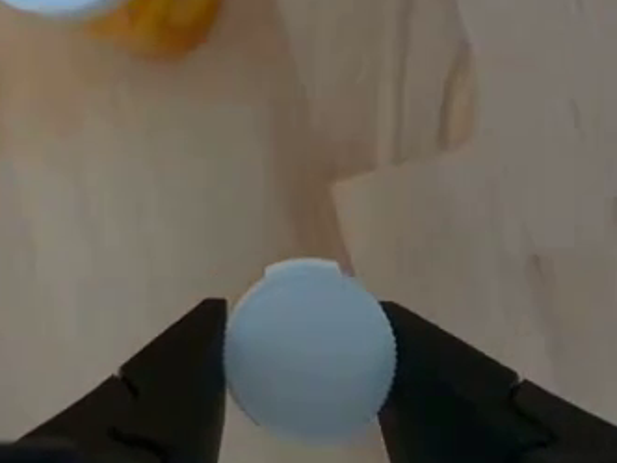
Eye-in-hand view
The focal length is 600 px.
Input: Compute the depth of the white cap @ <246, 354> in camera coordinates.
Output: 0.092 meters
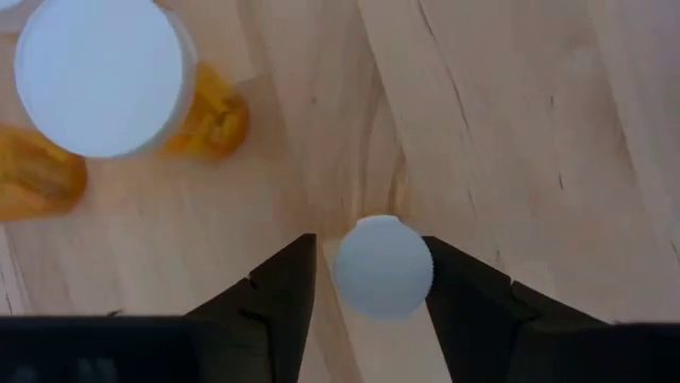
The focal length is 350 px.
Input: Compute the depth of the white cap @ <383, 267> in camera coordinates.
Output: 0.087 meters
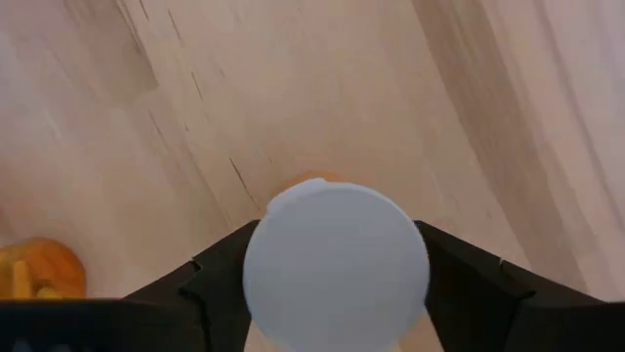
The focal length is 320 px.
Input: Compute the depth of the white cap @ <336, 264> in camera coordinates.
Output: 0.072 meters
